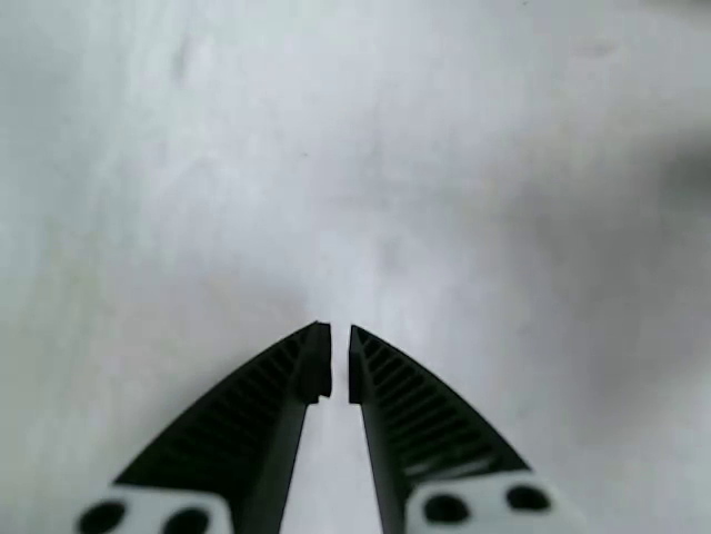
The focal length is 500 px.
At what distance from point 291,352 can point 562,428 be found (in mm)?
129

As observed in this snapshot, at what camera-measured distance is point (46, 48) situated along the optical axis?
0.18 metres

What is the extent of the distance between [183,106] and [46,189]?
5.6cm

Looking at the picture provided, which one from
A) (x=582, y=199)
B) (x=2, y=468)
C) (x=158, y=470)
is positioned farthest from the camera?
(x=582, y=199)

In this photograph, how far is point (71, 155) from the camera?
6.99 inches

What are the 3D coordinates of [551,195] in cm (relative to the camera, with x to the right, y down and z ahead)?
(8.0, -2.9, 20.5)

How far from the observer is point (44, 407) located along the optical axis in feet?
0.56

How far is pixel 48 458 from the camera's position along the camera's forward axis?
0.550 ft

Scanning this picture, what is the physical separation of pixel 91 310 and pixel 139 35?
0.335 ft

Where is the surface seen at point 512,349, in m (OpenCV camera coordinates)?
(0.063, 0.033, 0.199)

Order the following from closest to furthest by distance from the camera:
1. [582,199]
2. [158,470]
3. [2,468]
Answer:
[158,470] < [2,468] < [582,199]

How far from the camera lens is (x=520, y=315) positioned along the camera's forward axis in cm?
20.0

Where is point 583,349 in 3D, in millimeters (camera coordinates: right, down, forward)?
(91, 33, 201)

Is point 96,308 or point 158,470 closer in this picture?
point 158,470

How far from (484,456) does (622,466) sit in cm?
14.6

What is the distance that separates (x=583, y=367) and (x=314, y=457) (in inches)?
4.36

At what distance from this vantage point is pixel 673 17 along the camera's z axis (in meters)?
0.22

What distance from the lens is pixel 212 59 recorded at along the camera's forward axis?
189 mm

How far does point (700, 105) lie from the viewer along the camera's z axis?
0.21 metres

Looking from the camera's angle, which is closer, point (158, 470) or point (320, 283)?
point (158, 470)

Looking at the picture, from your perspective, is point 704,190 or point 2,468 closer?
point 2,468

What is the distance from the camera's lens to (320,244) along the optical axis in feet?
0.63
